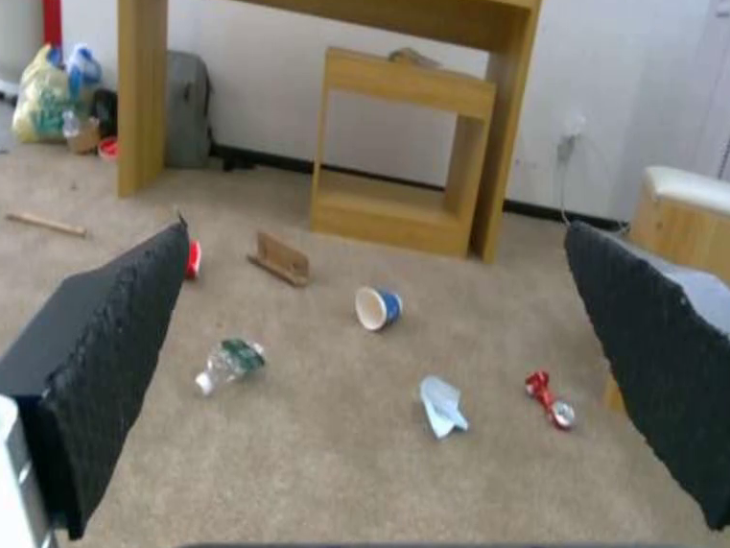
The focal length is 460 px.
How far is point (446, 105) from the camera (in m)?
1.560
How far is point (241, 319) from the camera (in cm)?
113.6
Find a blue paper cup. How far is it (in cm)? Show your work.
Position in the image: (377, 304)
Edge pixels: (356, 309), (402, 309)
Size in pixels = 402 − 356 = 46 px
Actual size ≈ 12.2 cm
Depth = focal length × actual size ÷ size in pixels = 460 × 12.2 ÷ 46 = 122.0 cm
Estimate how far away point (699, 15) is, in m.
2.023
